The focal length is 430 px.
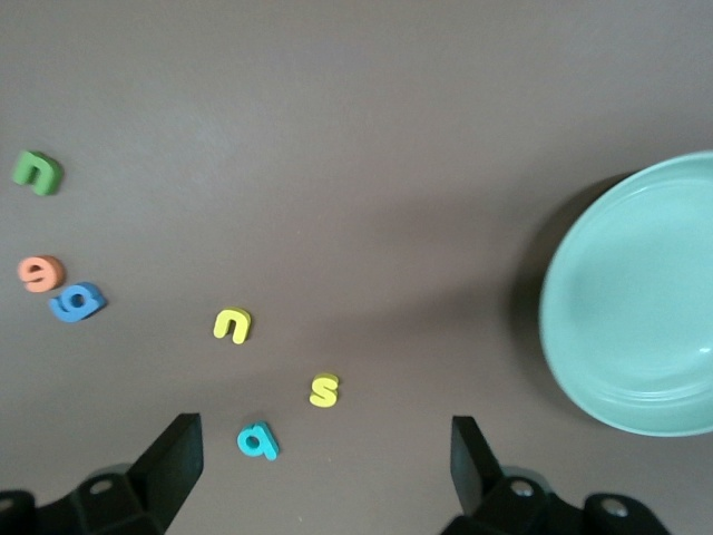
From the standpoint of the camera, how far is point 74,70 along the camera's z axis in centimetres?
28.3

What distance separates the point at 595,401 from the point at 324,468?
0.702ft

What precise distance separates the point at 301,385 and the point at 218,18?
0.261 meters

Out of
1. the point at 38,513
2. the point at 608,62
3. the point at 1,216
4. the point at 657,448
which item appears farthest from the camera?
the point at 657,448

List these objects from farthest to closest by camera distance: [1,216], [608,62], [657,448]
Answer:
[657,448]
[1,216]
[608,62]

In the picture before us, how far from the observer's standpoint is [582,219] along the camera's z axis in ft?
0.896

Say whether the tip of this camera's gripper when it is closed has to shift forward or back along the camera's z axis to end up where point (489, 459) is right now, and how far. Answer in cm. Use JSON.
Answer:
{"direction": "back", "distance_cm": 4.5}

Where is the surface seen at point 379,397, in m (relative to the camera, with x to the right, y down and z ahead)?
(0.016, 0.099, 0.333)

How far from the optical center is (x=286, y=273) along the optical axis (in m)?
0.312

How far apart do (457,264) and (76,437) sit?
332mm

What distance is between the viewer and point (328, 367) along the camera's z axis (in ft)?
1.077

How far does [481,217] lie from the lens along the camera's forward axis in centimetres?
30.1

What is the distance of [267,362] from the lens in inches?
12.92

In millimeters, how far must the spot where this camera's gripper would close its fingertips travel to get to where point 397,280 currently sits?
162

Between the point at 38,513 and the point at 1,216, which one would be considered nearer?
the point at 38,513

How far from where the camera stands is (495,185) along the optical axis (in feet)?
0.971

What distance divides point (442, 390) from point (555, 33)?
10.17 inches

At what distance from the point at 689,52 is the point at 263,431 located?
395mm

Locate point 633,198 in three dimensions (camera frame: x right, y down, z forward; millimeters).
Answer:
(187, -48, 291)

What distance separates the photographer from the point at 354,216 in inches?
11.90

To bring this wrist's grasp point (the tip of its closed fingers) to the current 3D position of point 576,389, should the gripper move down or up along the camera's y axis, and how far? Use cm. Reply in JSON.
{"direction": "down", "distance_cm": 2.7}

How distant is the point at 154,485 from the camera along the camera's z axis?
11.5 centimetres

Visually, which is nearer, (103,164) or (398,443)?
(103,164)

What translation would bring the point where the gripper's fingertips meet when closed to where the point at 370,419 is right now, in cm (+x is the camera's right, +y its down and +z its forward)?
(2.0, 5.8, 17.4)

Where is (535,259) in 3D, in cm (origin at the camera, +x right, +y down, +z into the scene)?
(12.6, -0.7, 30.7)

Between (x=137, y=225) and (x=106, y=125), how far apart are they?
0.230ft

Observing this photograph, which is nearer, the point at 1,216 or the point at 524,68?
the point at 524,68
